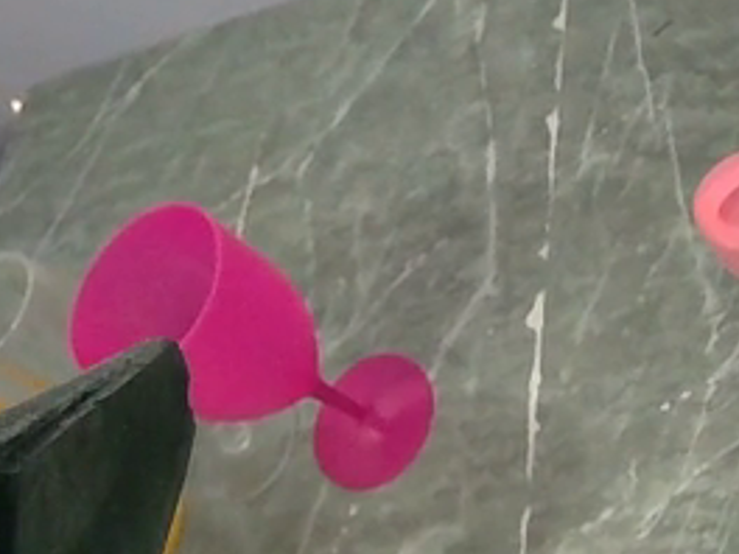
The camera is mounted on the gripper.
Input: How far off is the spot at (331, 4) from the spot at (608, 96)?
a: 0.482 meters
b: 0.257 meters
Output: b
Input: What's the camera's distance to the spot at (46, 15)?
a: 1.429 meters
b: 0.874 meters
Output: b
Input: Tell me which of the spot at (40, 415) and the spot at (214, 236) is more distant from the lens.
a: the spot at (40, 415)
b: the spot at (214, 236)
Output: b
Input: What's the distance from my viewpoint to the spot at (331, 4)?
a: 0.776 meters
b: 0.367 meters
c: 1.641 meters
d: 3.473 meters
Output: a
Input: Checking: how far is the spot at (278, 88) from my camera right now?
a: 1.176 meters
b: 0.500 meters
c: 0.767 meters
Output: c
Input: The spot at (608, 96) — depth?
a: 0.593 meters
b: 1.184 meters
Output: a
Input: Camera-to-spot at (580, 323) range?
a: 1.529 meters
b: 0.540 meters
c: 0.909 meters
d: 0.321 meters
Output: b
